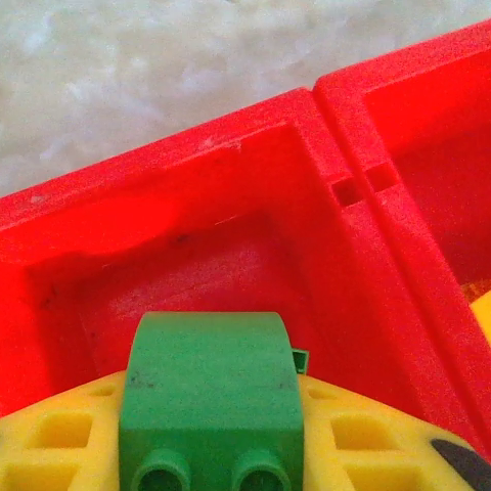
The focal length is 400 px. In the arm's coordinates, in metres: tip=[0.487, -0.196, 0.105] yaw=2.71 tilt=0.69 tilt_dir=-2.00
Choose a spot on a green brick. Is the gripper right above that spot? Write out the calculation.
Green brick: pixel (213, 394)
Going straight down, the gripper lands at: (211, 395)
Error right in the picture ≈ 0.001 m
Error up in the picture ≈ 0.004 m
Picture right, in the arm's axes = (cos(yaw), sin(yaw)) = (cos(2.71), sin(2.71)) = (-0.908, 0.418)
Picture up, in the arm's axes = (-sin(yaw), cos(yaw)) = (-0.418, -0.908)
Move = error right × picture right + error up × picture up = 0.001 × (-0.908, 0.418) + 0.004 × (-0.418, -0.908) = (-0.003, -0.003) m
New position = tip + move = (0.487, -0.196) + (-0.003, -0.003) = (0.484, -0.199) m
Distance to move = √((-0.003)² + (-0.003)²) = 0.004 m
Lined up (within 0.02 m)? 0.004 < 0.02, so yes
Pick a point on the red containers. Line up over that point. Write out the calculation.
Red containers: pixel (132, 168)
Going straight down, the gripper lands at: (211, 395)
Error right in the picture ≈ -0.022 m
Error up in the picture ≈ 0.060 m
Picture right, in the arm's axes = (cos(yaw), sin(yaw)) = (cos(2.71), sin(2.71)) = (-0.908, 0.418)
Picture up, in the arm's axes = (-sin(yaw), cos(yaw)) = (-0.418, -0.908)
Move = error right × picture right + error up × picture up = -0.022 × (-0.908, 0.418) + 0.060 × (-0.418, -0.908) = (-0.005, -0.064) m
New position = tip + move = (0.487, -0.196) + (-0.005, -0.064) = (0.482, -0.260) m
Distance to move = √((-0.005)² + (-0.064)²) = 0.064 m
Lined up already (within 0.02 m)? 0.064 ≥ 0.02, so no
